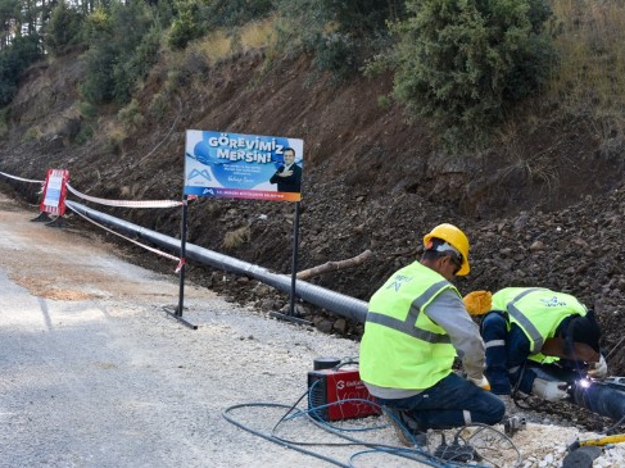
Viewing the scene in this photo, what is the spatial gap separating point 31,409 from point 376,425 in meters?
2.52

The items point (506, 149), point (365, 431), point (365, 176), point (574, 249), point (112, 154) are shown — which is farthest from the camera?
point (112, 154)

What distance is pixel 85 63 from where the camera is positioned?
33.0 metres

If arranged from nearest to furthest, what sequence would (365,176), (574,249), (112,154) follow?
(574,249) < (365,176) < (112,154)

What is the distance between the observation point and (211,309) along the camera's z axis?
35.8ft

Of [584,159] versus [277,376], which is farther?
[584,159]

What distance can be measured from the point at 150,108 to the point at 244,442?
2153 centimetres

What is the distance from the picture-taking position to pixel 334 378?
20.5 feet

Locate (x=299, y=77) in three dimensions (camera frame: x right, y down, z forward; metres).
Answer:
(-0.30, -3.70, 20.07)

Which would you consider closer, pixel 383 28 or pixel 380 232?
pixel 380 232

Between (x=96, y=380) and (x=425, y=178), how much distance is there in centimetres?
719

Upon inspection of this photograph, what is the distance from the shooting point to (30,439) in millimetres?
5622

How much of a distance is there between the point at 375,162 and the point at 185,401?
27.9 feet

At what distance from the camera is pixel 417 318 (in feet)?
17.5

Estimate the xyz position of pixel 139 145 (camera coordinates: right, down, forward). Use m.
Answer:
(-5.03, -2.57, 24.83)

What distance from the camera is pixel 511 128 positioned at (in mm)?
12186

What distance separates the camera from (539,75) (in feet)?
39.4

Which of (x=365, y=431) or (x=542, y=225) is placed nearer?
(x=365, y=431)

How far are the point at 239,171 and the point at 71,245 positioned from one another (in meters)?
7.23

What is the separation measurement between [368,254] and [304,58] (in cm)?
1004

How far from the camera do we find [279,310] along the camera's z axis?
1119 centimetres

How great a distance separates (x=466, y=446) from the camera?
213 inches

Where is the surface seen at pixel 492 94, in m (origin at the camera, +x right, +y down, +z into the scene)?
(2.55, -1.99, 11.96)
